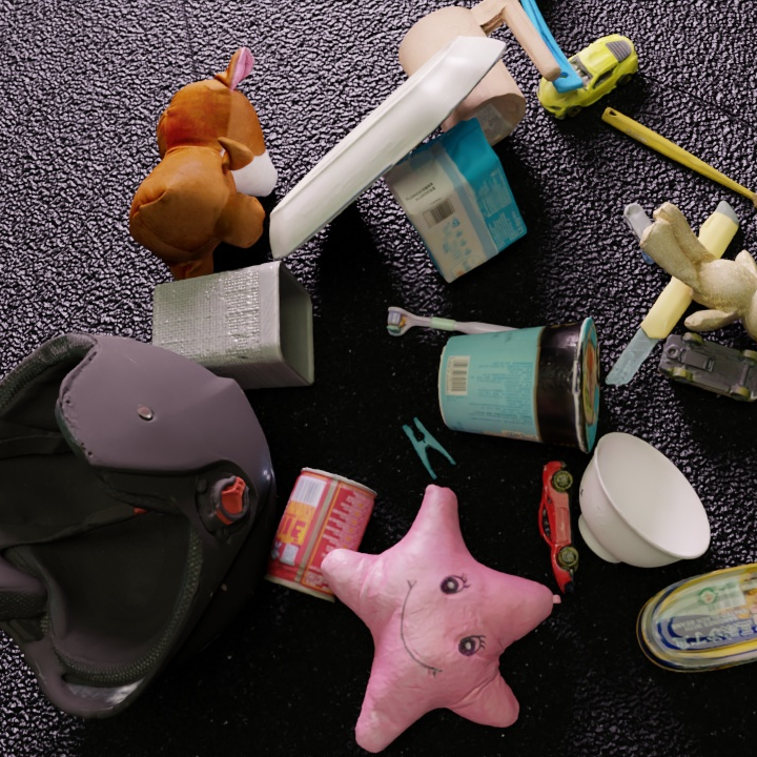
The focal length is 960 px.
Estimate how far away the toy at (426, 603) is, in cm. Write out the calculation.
Edges: (431, 485), (478, 724)
Physical size ≈ 19.0 cm
Apparent size = √((478 − 431)² + (724 − 485)²) = 244 px
Depth = focal length × physical size / apparent size = 960 × 19.0 / 244 = 74.8 cm
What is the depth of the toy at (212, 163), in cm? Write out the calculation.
Edges: (250, 51), (175, 278)
Physical size ≈ 21.4 cm
Apparent size = √((250 − 175)² + (278 − 51)²) = 239 px
Depth = focal length × physical size / apparent size = 960 × 21.4 / 239 = 86.0 cm
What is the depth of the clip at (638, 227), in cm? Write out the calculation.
Edges: (627, 204), (654, 264)
Physical size ≈ 5.9 cm
Apparent size = √((654 − 627)² + (264 − 204)²) = 66 px
Depth = focal length × physical size / apparent size = 960 × 5.9 / 66 = 85.8 cm
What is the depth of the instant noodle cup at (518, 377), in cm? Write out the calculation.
Edges: (438, 385), (600, 385)
Physical size ≈ 13.4 cm
Apparent size = 600 − 438 = 162 px
Depth = focal length × physical size / apparent size = 960 × 13.4 / 162 = 79.4 cm
